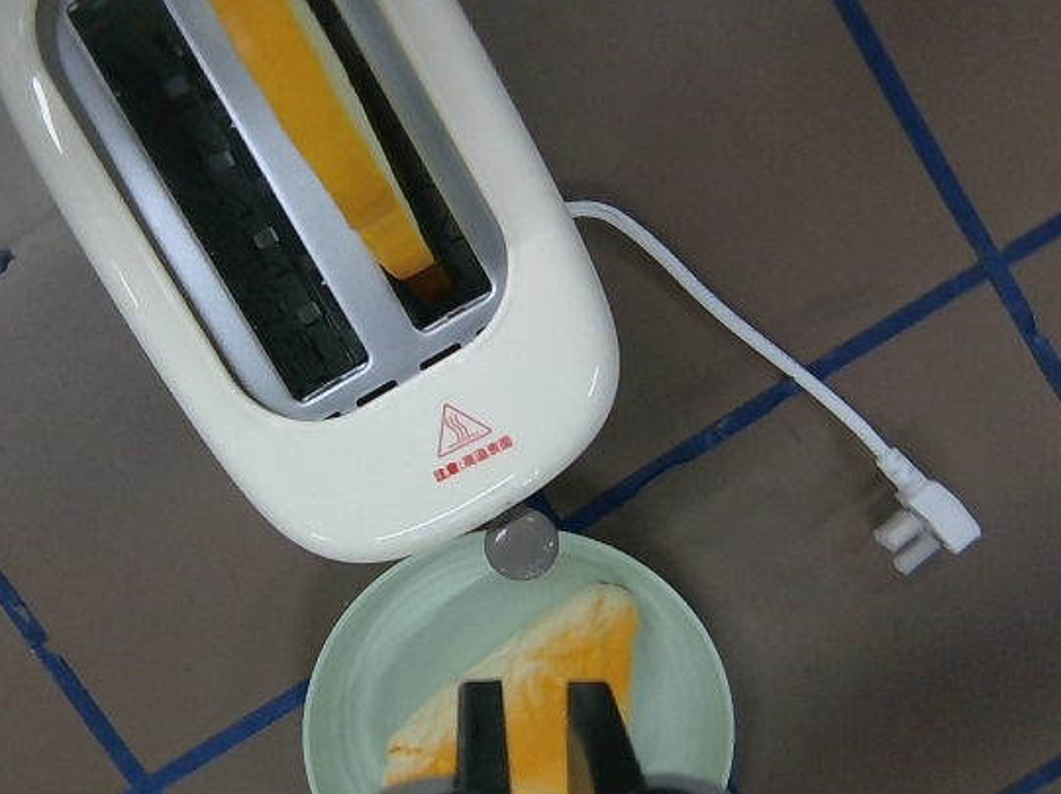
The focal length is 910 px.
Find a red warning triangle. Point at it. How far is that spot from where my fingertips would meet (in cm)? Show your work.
Where the fingertips would meet: at (535, 744), depth ≈ 16.0 cm
Red warning triangle: at (459, 428), depth ≈ 26.8 cm
Ahead = object depth - fingertip depth = 26.8 - 16.0 = 10.8 cm
Right of the fingertips ≈ -1.5 cm
Down from the fingertips ≈ -5.3 cm
Distance = √(ahead² + right² + down²) = √(10.8² + (-1.5)² + (-5.3)²) = 12.1 cm
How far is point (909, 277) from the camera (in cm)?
42.1
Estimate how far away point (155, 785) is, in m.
0.443
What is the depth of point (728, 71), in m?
0.410
